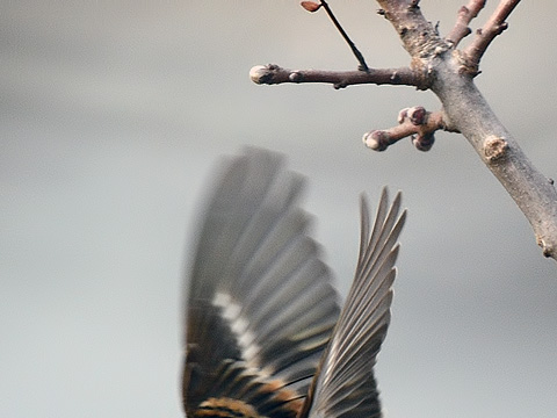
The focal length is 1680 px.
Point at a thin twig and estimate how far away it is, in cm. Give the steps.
Position in the image: (340, 76)
Endpoints: (250, 73), (428, 78)
Apparent size = √((428 − 250)² + (78 − 73)²) = 178 px
Physical size ≈ 5.2 cm
Distance from the camera = focal length × physical size ÷ apparent size = 1680 × 5.2 ÷ 178 = 49.1 cm
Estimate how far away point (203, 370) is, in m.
0.68
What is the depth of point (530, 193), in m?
0.47
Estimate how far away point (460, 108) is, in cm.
48.5
